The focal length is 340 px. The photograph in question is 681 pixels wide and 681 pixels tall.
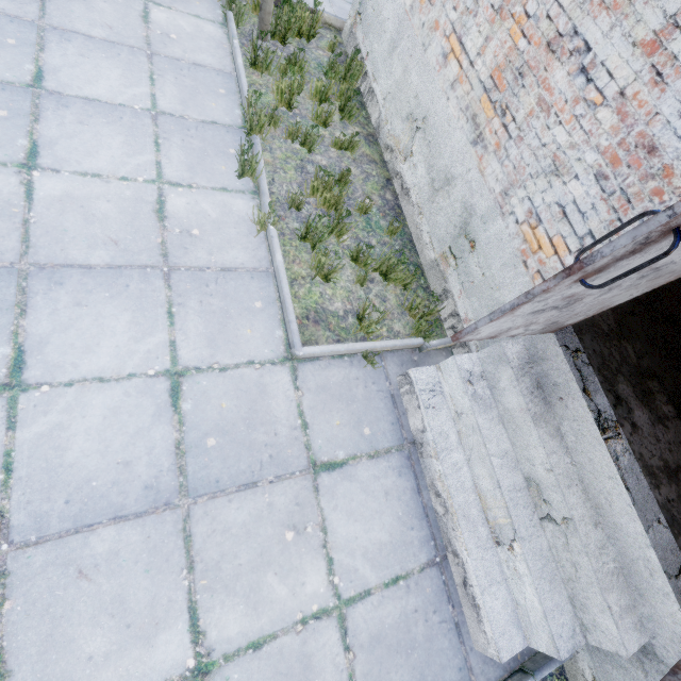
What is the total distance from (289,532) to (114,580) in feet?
3.82

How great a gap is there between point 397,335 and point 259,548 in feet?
7.94

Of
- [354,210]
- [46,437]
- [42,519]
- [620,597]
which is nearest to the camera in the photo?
[42,519]

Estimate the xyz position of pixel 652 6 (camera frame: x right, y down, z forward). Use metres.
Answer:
(2.06, -2.20, 2.25)

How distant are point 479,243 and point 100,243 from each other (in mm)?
3636

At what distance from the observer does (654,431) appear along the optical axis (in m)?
3.00

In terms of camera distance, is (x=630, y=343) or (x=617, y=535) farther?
(x=630, y=343)

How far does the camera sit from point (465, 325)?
153 inches

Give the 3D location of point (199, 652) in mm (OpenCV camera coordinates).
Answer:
(-915, 2028, 2211)

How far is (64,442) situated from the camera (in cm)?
236

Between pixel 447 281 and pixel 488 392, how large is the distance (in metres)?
1.47

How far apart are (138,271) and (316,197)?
2.20 metres

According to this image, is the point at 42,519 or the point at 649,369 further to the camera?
the point at 649,369

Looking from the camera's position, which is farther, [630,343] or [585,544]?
[630,343]

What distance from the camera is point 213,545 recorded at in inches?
96.7

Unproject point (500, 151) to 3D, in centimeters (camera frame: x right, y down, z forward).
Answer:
(156, -184, 332)

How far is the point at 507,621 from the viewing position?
9.07 ft

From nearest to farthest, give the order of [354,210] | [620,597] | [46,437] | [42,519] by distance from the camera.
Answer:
[42,519]
[46,437]
[620,597]
[354,210]

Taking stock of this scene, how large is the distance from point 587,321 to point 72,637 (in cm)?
458

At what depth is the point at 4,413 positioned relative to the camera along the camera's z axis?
7.52ft

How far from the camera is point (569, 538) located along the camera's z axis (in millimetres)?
2689

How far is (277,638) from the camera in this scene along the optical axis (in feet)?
7.85

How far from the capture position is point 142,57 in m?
3.97
